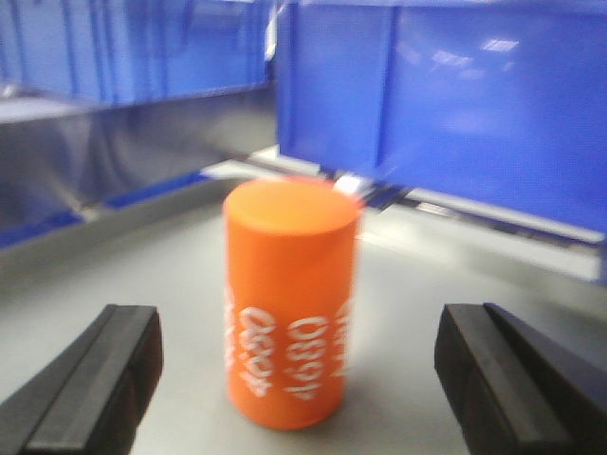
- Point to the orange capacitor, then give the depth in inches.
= (290, 303), 6 inches
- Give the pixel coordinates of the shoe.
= Shoe not visible
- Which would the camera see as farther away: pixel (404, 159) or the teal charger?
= Not in the image
